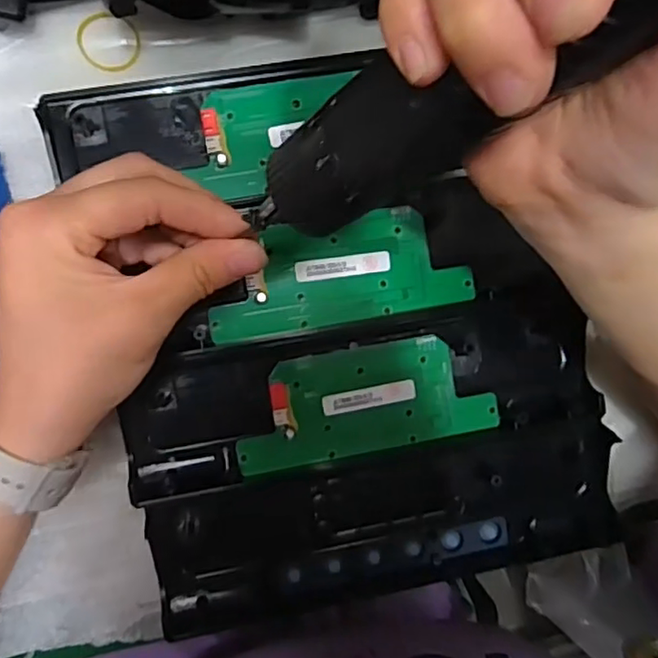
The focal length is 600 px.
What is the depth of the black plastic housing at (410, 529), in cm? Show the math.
Edge pixels: (155, 571), (608, 472)
True size ≈ 24.4 cm
Size in the image = √((608 - 155)² + (571 - 472)²) = 464 px
Distance from the camera = focal length × true size / size in the image = 600 × 24.4 / 464 = 31.6 cm
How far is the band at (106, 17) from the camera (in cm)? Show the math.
Edge pixels: (75, 41), (141, 41)
True size ≈ 3.3 cm
Size in the image = 141 - 75 = 66 px
Distance from the camera = focal length × true size / size in the image = 600 × 3.3 / 66 = 30.0 cm
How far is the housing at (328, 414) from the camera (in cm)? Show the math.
Edge pixels: (124, 441), (581, 347)
True size ≈ 24.3 cm
Size in the image = √((581 - 124)² + (441 - 347)²) = 467 px
Distance from the camera = focal length × true size / size in the image = 600 × 24.3 / 467 = 31.2 cm
